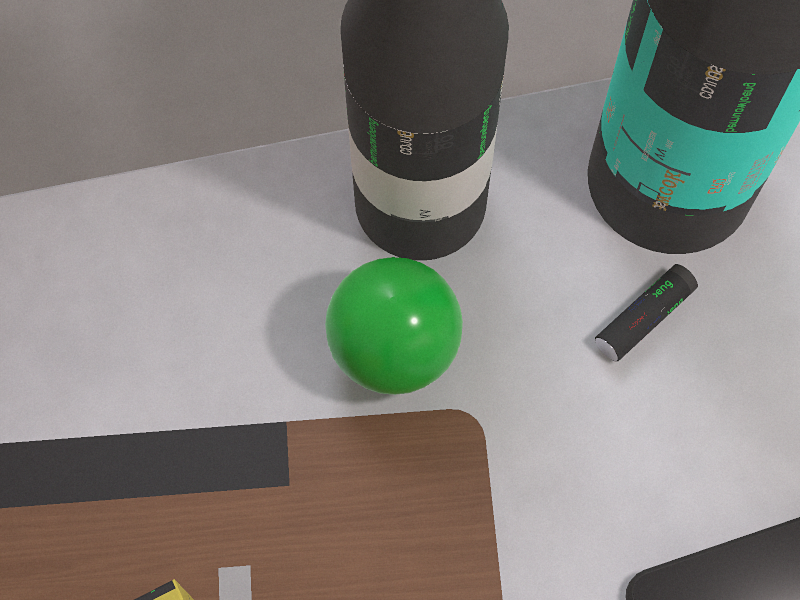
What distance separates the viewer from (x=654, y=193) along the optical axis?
53.3cm

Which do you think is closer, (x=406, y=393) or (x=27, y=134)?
(x=406, y=393)

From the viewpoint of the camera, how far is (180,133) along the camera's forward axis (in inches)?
38.34

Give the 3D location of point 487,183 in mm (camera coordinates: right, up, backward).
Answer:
(37, 49, -550)

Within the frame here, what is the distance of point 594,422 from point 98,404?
211mm

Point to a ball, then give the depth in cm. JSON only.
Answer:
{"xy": [394, 325], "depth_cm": 50.7}

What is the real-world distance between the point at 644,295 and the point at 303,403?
6.05 inches

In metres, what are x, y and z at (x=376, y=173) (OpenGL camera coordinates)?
(-0.009, 0.050, -0.513)

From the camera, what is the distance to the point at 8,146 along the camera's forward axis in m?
0.94

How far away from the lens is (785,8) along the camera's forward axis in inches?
15.92

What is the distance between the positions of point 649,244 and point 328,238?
143 mm

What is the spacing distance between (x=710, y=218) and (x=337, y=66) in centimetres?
44.9

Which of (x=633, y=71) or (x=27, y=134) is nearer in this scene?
(x=633, y=71)

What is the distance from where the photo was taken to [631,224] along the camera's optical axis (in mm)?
566

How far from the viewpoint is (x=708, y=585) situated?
20.28 inches

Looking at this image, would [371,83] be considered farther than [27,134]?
No

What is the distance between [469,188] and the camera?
0.53m

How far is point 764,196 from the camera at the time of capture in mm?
589
